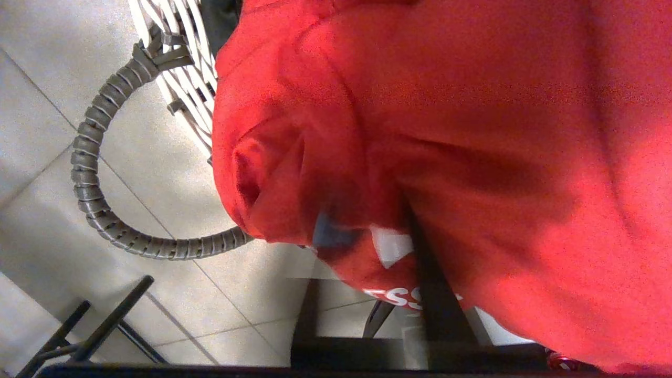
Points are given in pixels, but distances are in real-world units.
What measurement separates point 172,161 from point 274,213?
63.7 centimetres

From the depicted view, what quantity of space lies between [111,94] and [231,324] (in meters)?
0.899

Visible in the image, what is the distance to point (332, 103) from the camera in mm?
136

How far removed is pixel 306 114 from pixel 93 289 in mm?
1186

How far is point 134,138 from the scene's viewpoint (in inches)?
27.38

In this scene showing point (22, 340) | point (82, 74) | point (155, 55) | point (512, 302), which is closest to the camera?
point (512, 302)

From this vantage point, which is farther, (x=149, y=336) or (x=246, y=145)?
(x=149, y=336)

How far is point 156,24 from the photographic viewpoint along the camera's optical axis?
186 millimetres

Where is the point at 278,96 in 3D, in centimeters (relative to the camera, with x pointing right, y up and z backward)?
(-2.3, 4.0, -14.2)

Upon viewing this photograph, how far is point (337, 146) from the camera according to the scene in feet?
0.442

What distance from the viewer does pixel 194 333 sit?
103.1cm

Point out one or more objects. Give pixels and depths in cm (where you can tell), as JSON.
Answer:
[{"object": "red T-shirt", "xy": [472, 132]}, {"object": "tiled floor", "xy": [41, 210], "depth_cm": 89.3}, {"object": "basket", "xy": [184, 69], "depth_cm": 20.2}]

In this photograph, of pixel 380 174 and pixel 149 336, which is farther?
pixel 149 336

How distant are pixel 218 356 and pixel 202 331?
0.410 ft

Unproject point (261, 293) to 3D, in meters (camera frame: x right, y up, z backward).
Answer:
(-0.178, -0.252, -0.841)

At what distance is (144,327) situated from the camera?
1.100 m

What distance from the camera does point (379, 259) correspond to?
5.20 inches

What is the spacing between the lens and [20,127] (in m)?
0.770
